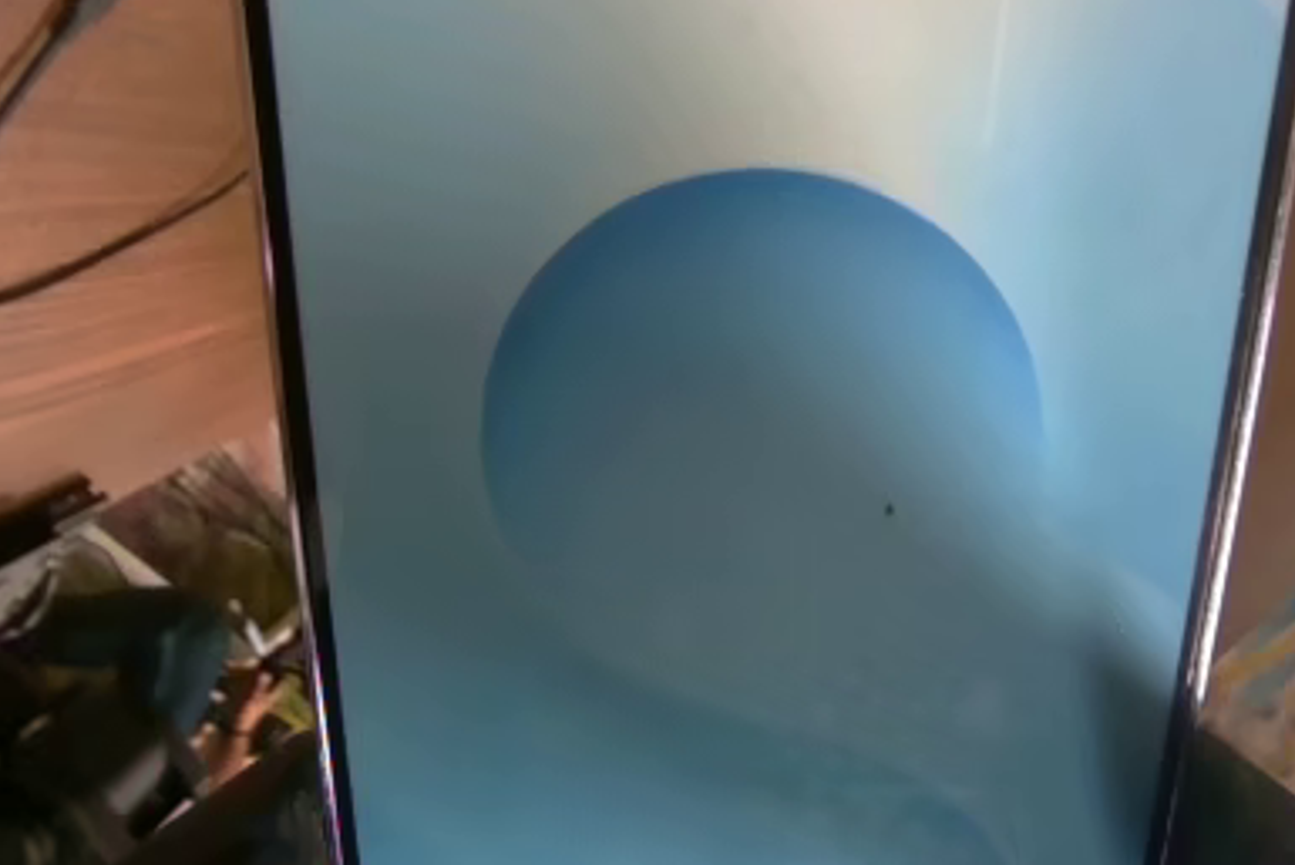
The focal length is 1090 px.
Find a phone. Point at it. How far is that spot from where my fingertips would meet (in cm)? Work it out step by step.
Where the fingertips would meet: at (737, 787), depth ≈ 9.5 cm
Phone: at (782, 89), depth ≈ 7.6 cm
Ahead = object depth − fingertip depth = 7.6 − 9.5 = -1.9 cm
Right of the fingertips ≈ 0.3 cm
Down from the fingertips ≈ -5.5 cm
Distance = √(ahead² + right² + down²) = √((-1.9)² + 0.3² + (-5.5)²) = 5.8 cm
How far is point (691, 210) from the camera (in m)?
0.078
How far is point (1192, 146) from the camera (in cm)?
7.7
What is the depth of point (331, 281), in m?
0.079
